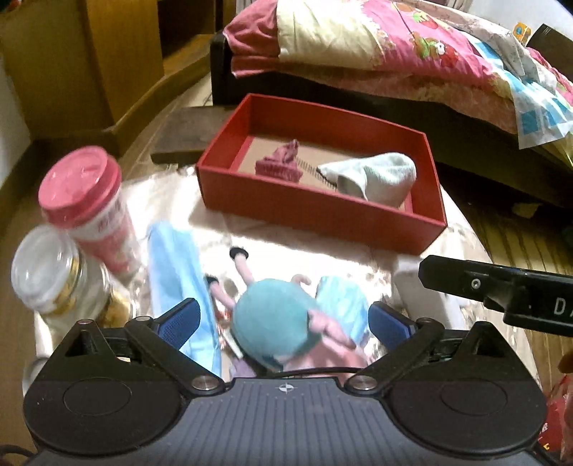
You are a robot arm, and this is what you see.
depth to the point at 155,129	31.3 inches
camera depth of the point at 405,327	3.8 inches
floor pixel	516,244
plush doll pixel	271,326
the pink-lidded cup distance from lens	6.1 inches
